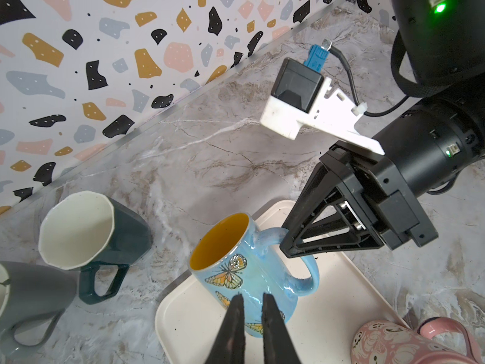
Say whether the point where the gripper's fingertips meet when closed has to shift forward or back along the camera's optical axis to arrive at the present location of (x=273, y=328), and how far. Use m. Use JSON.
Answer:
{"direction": "back", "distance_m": 0.023}

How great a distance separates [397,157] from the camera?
14.2cm

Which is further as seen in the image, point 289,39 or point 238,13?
point 289,39

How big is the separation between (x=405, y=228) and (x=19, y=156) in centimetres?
53.4

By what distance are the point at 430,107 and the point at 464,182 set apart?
308mm

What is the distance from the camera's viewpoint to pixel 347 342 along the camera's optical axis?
0.26m

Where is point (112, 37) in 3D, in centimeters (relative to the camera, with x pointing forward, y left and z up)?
(33.6, 19.5, 20.5)

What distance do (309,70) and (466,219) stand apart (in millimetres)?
375

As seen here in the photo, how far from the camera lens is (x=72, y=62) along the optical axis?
0.33m

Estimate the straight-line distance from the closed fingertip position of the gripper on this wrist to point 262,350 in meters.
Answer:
0.24

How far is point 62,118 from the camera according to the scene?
36.7 centimetres

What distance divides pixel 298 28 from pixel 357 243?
0.54 meters

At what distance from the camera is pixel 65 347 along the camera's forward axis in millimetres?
297

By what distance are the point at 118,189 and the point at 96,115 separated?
133mm

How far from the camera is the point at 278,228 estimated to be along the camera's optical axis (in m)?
0.19

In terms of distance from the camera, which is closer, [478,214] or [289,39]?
[478,214]

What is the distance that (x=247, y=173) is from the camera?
371 millimetres

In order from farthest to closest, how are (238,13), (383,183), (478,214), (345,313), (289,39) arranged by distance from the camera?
(289,39)
(238,13)
(478,214)
(345,313)
(383,183)

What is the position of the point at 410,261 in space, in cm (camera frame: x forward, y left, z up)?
(29.0, -25.5, -11.4)

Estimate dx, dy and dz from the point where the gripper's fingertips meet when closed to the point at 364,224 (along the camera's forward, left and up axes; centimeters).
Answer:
(5.6, -8.7, 2.5)

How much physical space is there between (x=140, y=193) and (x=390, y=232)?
1.223ft

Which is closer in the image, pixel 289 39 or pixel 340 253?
pixel 340 253

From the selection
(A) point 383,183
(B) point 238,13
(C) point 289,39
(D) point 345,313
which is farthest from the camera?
(C) point 289,39

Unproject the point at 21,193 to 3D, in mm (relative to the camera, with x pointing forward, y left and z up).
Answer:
(405, 405, -19)

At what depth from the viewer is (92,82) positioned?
14.15 inches

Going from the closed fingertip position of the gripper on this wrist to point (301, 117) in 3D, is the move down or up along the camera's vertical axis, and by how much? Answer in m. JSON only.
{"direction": "up", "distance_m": 0.099}

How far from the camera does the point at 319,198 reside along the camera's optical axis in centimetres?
15.6
